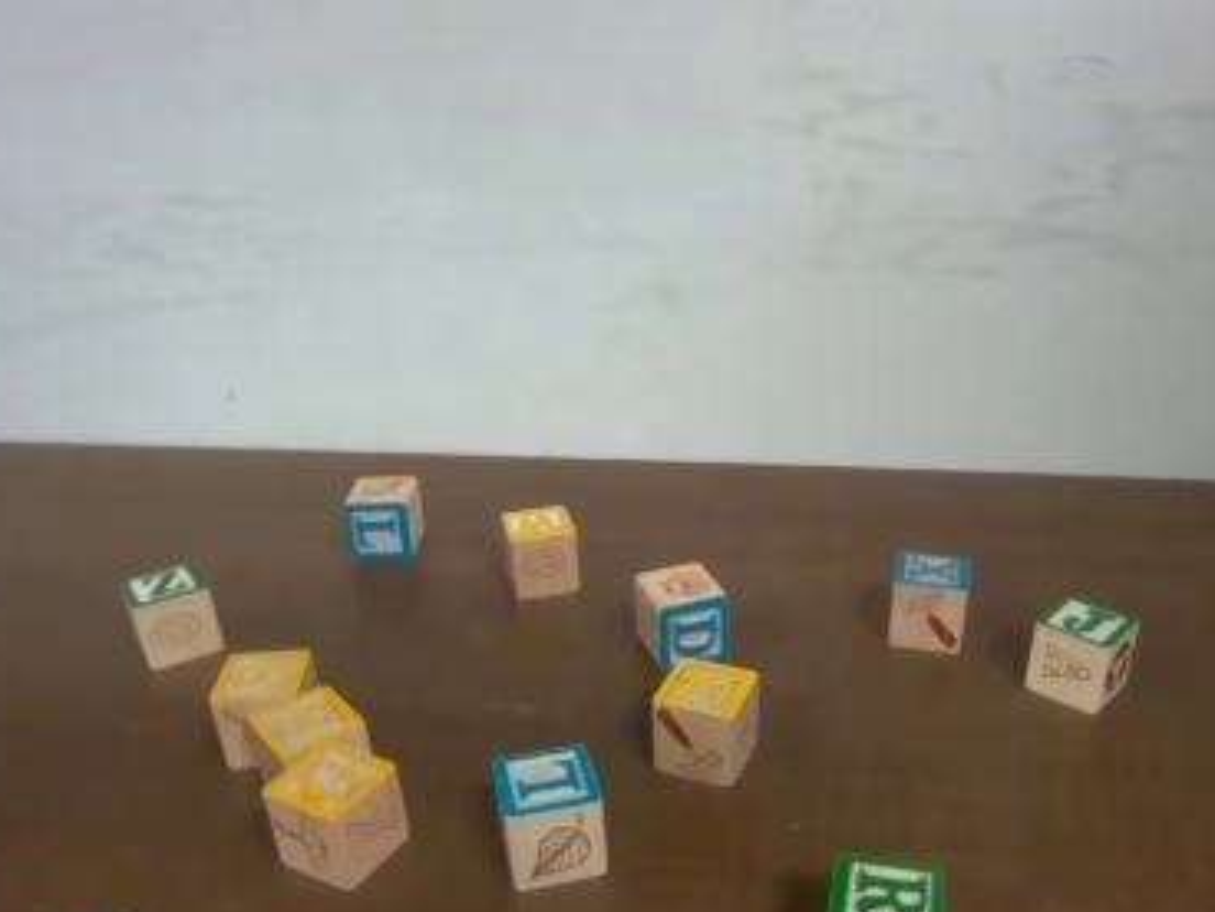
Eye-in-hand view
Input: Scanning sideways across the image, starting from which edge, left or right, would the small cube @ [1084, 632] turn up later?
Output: Left
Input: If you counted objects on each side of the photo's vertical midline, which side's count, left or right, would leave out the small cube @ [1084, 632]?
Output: Left
